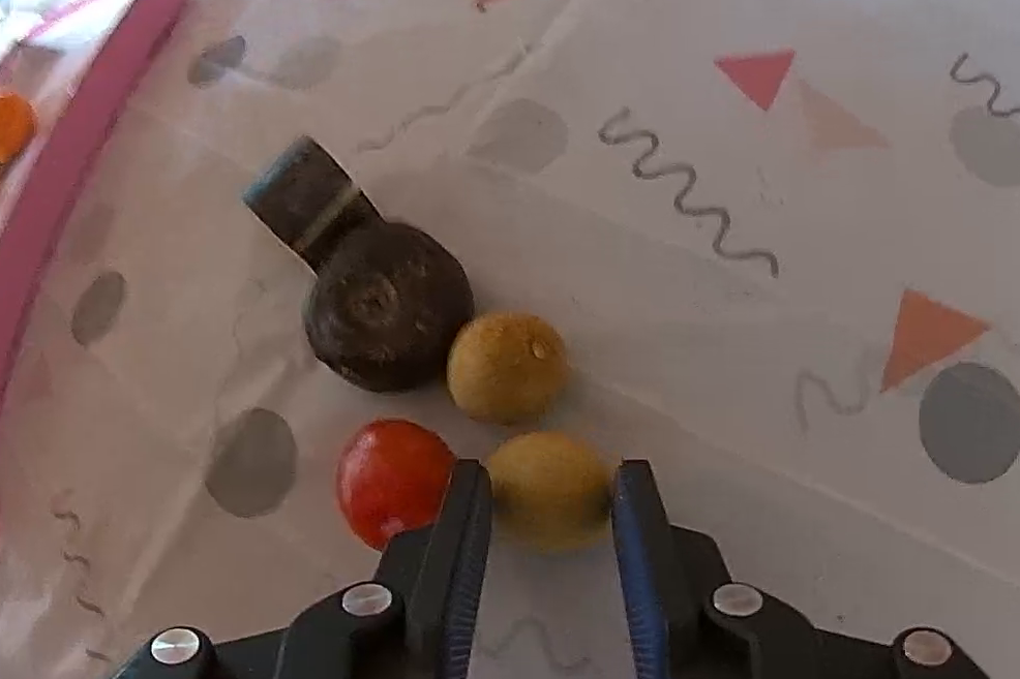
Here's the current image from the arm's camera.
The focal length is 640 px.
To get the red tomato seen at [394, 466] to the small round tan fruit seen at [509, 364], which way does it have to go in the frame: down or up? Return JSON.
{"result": "up"}
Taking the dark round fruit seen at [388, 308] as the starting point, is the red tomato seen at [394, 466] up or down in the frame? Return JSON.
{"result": "down"}
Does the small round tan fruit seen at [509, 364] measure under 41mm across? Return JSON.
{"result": true}
